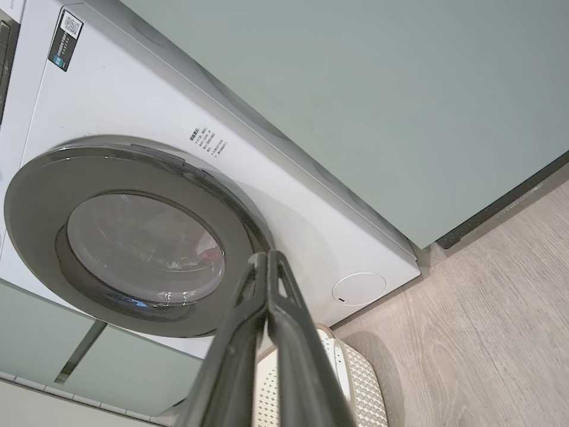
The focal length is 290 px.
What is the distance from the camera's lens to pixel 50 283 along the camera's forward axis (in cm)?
52.9

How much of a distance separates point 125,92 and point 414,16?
0.356 m

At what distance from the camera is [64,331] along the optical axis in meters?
0.676

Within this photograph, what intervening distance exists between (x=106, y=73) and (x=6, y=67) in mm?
144

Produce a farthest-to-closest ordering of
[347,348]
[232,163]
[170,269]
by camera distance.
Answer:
1. [170,269]
2. [347,348]
3. [232,163]

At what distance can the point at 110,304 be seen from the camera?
0.595m

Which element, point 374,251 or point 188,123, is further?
point 374,251

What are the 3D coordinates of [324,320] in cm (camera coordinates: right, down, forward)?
(9.2, 25.1, 67.7)

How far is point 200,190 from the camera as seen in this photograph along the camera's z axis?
408 millimetres

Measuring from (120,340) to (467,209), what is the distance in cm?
83.8

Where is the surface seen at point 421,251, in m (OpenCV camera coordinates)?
(0.299, 0.084, 0.648)

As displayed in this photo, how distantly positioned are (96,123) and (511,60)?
0.544m

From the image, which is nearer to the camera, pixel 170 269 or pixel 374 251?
pixel 374 251

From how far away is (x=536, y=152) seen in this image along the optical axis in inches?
17.39

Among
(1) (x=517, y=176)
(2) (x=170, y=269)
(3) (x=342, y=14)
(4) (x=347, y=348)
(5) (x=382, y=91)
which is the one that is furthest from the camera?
(2) (x=170, y=269)

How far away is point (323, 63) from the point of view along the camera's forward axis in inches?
13.76

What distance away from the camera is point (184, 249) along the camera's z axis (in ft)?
1.831

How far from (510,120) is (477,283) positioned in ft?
0.919

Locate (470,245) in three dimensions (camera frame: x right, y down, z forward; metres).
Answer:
(0.359, 0.063, 0.573)

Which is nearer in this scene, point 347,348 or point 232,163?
point 232,163

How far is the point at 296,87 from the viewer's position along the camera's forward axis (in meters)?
0.364

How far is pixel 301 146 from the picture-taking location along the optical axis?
1.353ft

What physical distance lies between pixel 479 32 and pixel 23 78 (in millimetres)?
576
